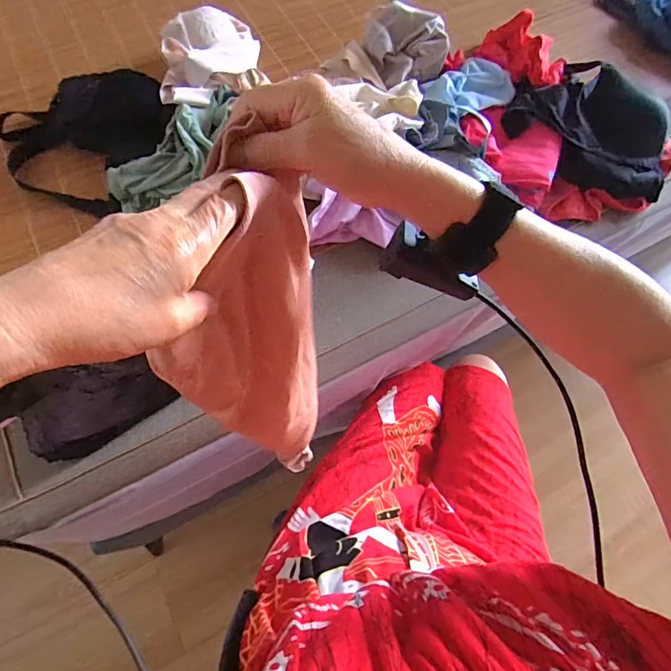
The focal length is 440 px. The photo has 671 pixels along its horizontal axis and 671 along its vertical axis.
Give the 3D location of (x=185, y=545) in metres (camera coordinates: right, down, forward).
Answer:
(-0.323, 0.450, 0.967)

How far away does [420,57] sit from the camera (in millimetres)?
707

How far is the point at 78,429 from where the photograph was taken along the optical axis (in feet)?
1.666

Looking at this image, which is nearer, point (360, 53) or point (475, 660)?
point (475, 660)

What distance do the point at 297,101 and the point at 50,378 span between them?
0.431 m

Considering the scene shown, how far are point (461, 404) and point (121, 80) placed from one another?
712 millimetres

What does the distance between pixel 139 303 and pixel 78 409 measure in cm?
39.0

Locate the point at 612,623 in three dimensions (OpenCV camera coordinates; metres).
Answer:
(0.143, 0.148, 0.234)

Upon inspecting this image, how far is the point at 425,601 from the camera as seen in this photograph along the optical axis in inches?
11.22

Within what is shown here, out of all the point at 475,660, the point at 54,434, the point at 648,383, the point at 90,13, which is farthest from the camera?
the point at 90,13

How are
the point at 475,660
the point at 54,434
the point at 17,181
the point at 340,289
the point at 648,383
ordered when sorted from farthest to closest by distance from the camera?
the point at 17,181, the point at 340,289, the point at 54,434, the point at 648,383, the point at 475,660

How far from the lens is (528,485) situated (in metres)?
0.592

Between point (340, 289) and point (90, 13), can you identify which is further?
point (90, 13)

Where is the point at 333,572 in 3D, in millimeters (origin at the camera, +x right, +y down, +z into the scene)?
(-2, 232, 442)

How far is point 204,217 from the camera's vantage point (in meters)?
0.220

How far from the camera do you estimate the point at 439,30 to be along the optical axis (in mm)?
667

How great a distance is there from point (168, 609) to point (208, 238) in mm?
986

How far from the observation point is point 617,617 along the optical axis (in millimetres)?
236

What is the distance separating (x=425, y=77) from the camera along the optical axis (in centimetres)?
72.8

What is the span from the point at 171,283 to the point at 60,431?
40.1 centimetres

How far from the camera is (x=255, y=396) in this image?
1.110 ft

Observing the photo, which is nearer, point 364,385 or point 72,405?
point 72,405

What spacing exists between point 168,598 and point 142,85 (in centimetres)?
97.1
